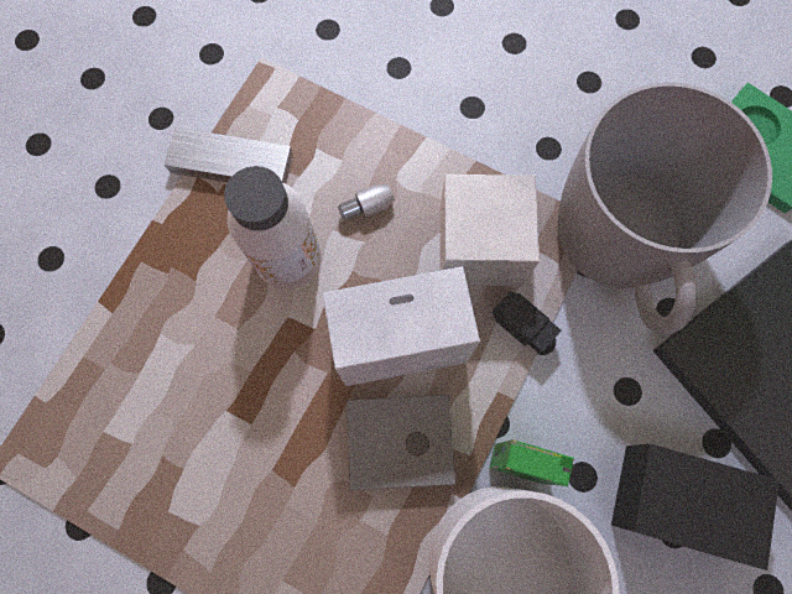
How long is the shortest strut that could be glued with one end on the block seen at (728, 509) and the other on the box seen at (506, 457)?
4.5 cm
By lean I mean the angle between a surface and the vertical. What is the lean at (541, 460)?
90 deg
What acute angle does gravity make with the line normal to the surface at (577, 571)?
89 deg
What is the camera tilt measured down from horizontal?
75 deg
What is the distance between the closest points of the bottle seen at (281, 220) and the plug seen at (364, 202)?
2.1 cm
